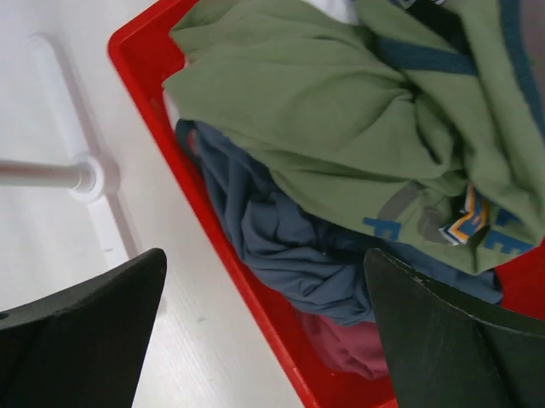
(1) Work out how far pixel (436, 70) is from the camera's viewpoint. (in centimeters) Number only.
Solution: 22.6
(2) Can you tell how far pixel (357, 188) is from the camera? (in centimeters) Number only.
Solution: 23.6
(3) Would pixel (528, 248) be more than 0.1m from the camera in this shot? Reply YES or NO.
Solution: YES
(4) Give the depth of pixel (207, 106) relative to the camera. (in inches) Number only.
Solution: 9.9
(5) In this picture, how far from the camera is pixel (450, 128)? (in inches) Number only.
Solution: 9.0
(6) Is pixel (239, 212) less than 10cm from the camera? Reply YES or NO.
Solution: NO
